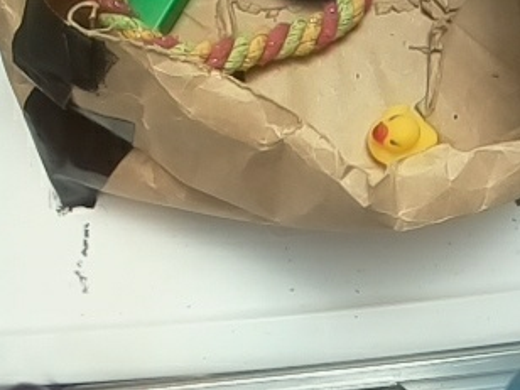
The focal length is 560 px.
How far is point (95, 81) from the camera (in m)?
0.191
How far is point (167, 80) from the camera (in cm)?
18.0
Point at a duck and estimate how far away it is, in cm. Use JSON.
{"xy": [400, 134], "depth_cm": 26.8}
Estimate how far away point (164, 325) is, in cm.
28.5
